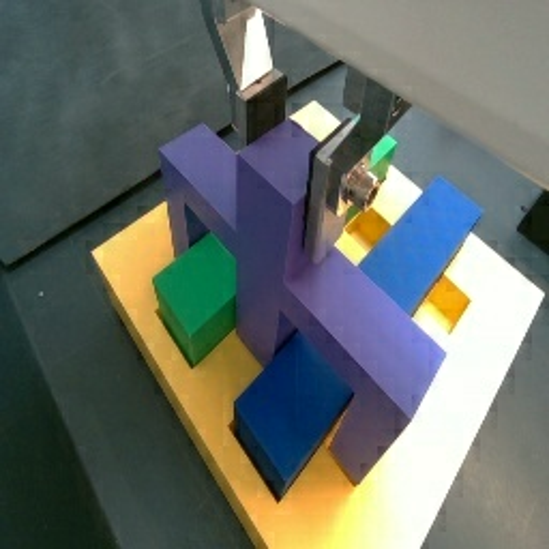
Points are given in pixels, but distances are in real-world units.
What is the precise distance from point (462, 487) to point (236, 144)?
12.41 inches

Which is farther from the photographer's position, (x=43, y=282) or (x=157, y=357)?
(x=43, y=282)

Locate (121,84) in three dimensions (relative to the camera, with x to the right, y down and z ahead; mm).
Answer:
(-138, -135, 312)

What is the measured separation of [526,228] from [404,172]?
128mm

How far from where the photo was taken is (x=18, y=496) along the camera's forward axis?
157 mm

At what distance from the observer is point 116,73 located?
30.9cm

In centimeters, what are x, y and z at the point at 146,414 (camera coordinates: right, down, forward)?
(-8.5, 7.3, 23.5)

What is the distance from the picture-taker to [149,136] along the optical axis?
32.9 centimetres

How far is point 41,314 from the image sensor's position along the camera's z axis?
0.264m

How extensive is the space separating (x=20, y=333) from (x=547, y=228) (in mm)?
473

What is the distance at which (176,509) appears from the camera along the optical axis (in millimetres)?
209

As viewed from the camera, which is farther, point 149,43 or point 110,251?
point 149,43

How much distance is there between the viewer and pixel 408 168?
0.383 meters

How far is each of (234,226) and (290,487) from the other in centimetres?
10.4

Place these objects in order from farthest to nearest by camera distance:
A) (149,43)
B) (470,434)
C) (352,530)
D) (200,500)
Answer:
(149,43) > (200,500) > (470,434) > (352,530)

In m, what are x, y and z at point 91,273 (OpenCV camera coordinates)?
(-0.151, -0.002, 0.285)

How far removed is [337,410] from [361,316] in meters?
0.044

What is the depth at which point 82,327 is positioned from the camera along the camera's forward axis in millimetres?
262

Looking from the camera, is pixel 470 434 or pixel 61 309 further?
pixel 61 309

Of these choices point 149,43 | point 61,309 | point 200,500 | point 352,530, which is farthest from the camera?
point 149,43

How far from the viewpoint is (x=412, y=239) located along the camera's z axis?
0.721ft

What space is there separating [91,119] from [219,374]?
0.225 meters

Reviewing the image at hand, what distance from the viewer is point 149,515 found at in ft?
0.678
